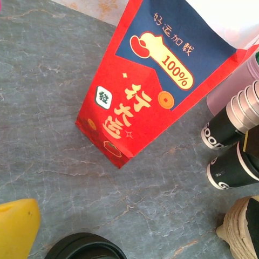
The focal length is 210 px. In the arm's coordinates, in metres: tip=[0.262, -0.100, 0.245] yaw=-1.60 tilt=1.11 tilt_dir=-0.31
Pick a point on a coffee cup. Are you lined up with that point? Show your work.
Coffee cup: at (236, 168)
Going straight down, the gripper lands at: (62, 245)
Offset right in the picture ≈ 0.264 m
Offset up in the picture ≈ 0.126 m
Picture right, in the arm's axes = (cos(yaw), sin(yaw)) = (cos(-1.60), sin(-1.60)) = (-0.029, -1.000)
Picture up, in the arm's axes = (-sin(yaw), cos(yaw)) = (1.000, -0.029)
Move = offset right × picture right + offset up × picture up = 0.264 × (-0.029, -1.000) + 0.126 × (1.000, -0.029) = (0.118, -0.268) m
New position = tip + move = (0.262, -0.100) + (0.118, -0.268) = (0.380, -0.368) m
Distance to move = √(0.118² + (-0.268)²) = 0.293 m
Lined up (within 0.02 m)? 0.293 ≥ 0.02, so no
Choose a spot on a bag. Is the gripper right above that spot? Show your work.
Bag: at (152, 81)
Going straight down, the gripper lands at: (62, 245)
Offset right in the picture ≈ 0.040 m
Offset up in the picture ≈ 0.145 m
Picture right, in the arm's axes = (cos(yaw), sin(yaw)) = (cos(-1.60), sin(-1.60)) = (-0.029, -1.000)
Picture up, in the arm's axes = (-sin(yaw), cos(yaw)) = (1.000, -0.029)
Move = offset right × picture right + offset up × picture up = 0.040 × (-0.029, -1.000) + 0.145 × (1.000, -0.029) = (0.144, -0.044) m
New position = tip + move = (0.262, -0.100) + (0.144, -0.044) = (0.406, -0.144) m
Distance to move = √(0.144² + (-0.044)²) = 0.151 m
Lined up (within 0.02 m)? 0.151 ≥ 0.02, so no
